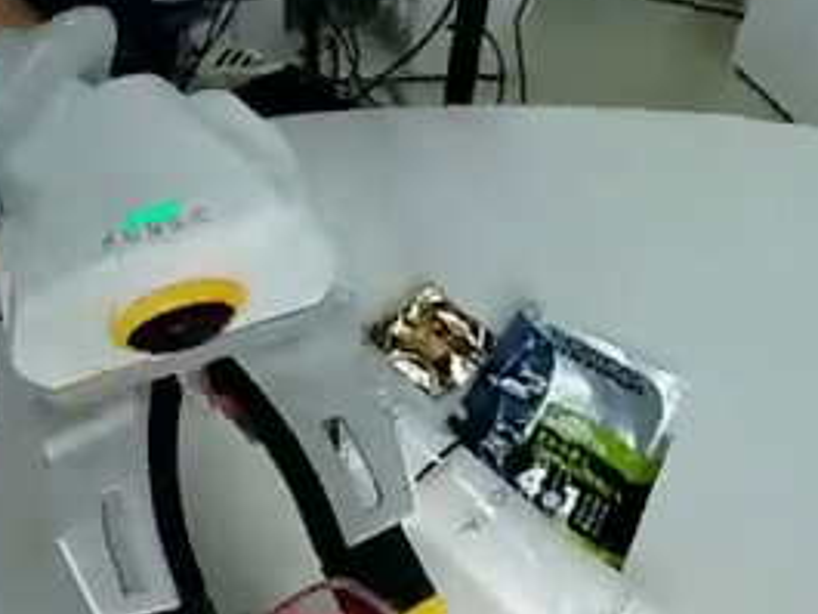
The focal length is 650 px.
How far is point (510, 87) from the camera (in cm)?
198.4
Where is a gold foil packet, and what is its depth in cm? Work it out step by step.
Pixel: (433, 340)
Edge pixels: (401, 308), (471, 378)
Apparent span = sqrt((471 - 401)^2 + (378 - 308)^2) = 99 px
Actual span: about 5.9 cm
Distance = focal length * actual span / apparent span = 650 * 5.9 / 99 = 38.7 cm
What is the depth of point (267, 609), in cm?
27.4
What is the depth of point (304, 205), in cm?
11.8
